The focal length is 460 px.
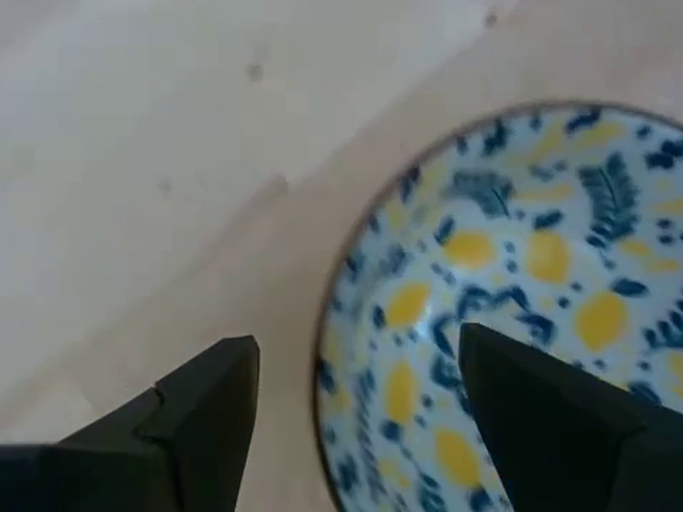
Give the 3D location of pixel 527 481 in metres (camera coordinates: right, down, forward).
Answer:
(0.032, 0.039, 0.081)

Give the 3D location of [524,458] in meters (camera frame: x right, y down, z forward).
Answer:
(0.032, 0.035, 0.081)

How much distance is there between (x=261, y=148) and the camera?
0.517 ft

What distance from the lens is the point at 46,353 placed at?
0.140 metres

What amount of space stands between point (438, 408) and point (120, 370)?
101 mm

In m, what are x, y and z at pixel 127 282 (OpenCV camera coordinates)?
(-0.070, 0.009, 0.146)

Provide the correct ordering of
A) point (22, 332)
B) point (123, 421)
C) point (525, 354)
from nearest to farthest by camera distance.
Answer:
point (123, 421), point (525, 354), point (22, 332)

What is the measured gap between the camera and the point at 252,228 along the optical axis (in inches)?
6.10

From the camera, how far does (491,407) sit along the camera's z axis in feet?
0.302

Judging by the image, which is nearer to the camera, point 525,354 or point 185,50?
point 525,354

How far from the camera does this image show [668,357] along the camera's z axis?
0.460 ft

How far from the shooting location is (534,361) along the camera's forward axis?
0.274ft

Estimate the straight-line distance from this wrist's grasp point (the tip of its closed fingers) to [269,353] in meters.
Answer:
0.052

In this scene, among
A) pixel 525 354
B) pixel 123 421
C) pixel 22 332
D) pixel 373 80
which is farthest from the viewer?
pixel 373 80

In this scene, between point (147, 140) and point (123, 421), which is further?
point (147, 140)

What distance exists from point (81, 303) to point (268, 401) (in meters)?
0.068

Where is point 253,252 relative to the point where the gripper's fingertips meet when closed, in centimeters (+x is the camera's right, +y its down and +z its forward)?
(-3.3, -2.1, 4.4)

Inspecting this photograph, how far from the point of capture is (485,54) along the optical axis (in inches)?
6.91

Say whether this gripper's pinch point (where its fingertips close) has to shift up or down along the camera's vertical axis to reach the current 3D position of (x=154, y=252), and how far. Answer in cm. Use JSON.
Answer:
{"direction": "up", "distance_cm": 2.1}

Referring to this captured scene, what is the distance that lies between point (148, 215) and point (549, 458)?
13.1cm

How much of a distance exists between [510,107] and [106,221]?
150 mm

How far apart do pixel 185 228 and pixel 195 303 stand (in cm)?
2.5

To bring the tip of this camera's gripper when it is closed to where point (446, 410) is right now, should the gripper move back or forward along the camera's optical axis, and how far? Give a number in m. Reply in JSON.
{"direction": "forward", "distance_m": 0.033}

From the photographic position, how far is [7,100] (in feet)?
0.473

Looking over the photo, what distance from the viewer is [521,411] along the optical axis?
8.1 cm

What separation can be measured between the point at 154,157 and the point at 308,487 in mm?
121

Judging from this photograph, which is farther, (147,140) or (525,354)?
(147,140)
